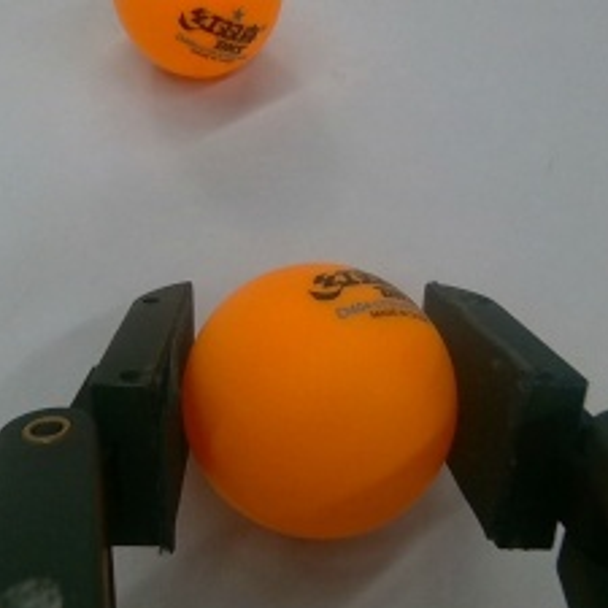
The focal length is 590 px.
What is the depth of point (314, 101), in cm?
14.8
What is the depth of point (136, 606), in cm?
9.4
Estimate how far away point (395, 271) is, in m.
0.126
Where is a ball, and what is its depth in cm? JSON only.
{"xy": [317, 387], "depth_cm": 6.4}
